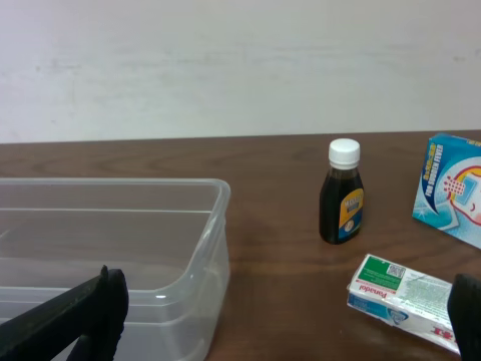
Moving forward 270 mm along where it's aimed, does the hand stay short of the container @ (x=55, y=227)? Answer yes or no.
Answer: no
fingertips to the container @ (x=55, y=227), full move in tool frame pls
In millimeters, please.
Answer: The gripper should go 244 mm to the left, 115 mm down and 212 mm forward.
